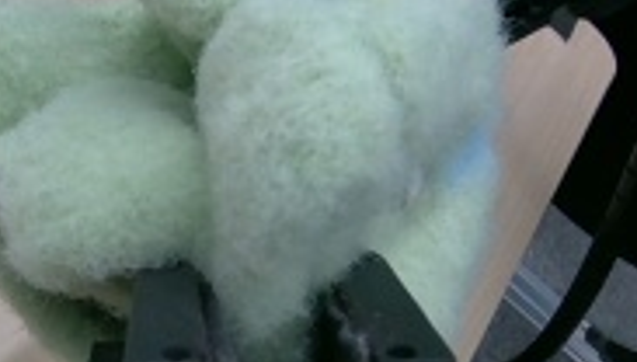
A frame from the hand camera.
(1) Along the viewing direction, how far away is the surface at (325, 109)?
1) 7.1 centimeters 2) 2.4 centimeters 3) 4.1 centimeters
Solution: 1)
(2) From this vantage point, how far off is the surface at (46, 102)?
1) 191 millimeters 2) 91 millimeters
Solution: 2)
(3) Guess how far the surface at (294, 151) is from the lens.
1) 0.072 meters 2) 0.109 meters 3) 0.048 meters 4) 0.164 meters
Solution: 1)
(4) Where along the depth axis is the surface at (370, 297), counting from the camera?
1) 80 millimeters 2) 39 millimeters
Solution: 1)
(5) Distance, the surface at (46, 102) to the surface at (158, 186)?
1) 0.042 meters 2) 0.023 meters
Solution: 2)
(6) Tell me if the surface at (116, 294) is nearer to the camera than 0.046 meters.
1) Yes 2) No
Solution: 2)
